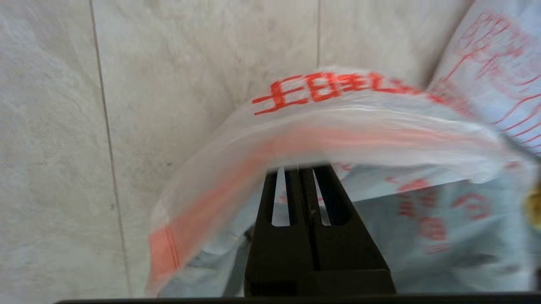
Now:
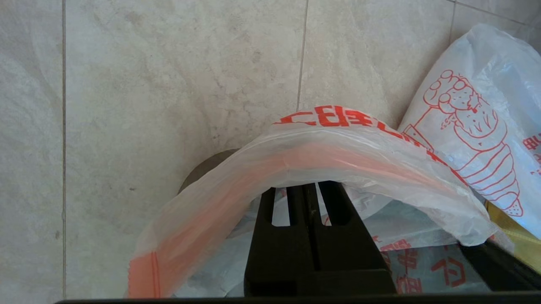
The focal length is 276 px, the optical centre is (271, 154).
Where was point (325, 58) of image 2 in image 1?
[343, 18]
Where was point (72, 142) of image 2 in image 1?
[114, 125]
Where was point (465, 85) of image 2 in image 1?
[506, 27]
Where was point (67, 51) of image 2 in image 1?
[99, 43]
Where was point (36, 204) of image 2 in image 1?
[92, 181]
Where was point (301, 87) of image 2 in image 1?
[320, 52]
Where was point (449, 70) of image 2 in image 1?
[487, 12]
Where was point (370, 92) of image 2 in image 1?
[395, 49]
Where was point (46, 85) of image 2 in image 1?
[86, 77]
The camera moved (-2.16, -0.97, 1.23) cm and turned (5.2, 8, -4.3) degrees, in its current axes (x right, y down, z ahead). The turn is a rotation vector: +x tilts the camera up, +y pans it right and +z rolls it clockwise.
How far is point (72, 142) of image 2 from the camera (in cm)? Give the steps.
Match in image 1: (114, 125)
Lens distortion: small
Without the rotation = (114, 125) rotated by (-5.2, -8, 4.3) degrees = (62, 134)
Disparity in x = 62 - 72 = -10 px
Pixels from centre = 62 - 271 = -209 px
Depth = (focal length * move right - pixels from centre * move ahead) / disparity = (276 * (-2.16) - (-209) * 1.23) / (-10) = (-596.16 - (-257.07)) / (-10) = -339.09 / (-10) = 33.9 cm
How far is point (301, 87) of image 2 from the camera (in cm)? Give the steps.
Match in image 1: (320, 52)
Lens distortion: small
Without the rotation = (320, 52) rotated by (-5.2, -8, 4.3) degrees = (286, 83)
Disparity in x = 286 - 301 = -15 px
Pixels from centre = 286 - 271 = 15 px
Depth = (focal length * move right - pixels from centre * move ahead) / disparity = (276 * (-2.16) - 15 * 1.23) / (-15) = (-596.16 - 18.45) / (-15) = -614.61 / (-15) = 41.0 cm
